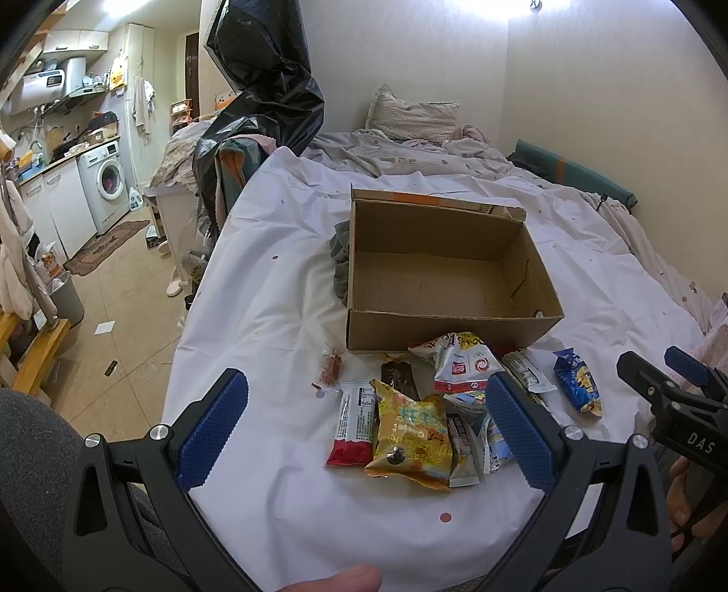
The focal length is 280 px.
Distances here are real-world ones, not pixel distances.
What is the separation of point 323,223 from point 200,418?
1.919 ft

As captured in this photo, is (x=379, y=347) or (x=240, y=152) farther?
(x=240, y=152)

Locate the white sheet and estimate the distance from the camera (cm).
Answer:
(273,319), 38.2 cm

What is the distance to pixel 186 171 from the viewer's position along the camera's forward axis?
0.691 metres

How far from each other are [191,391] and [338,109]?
1684mm

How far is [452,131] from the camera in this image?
1.523 metres

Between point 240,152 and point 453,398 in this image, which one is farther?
point 240,152

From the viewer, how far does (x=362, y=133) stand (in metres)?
1.379

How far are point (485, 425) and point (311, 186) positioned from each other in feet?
2.295

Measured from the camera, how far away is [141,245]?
1.489 metres

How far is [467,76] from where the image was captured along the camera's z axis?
1356mm

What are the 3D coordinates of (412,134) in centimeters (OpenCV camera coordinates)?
(28.6, -96.9, 151.8)

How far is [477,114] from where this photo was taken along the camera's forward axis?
60.23 inches

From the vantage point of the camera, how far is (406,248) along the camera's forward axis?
17.85 inches

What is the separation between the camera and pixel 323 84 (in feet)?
4.313

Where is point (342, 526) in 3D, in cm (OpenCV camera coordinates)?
(-1.9, 19.2, 17.0)

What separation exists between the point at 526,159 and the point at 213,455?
1.840 m

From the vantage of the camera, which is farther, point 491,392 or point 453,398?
point 453,398
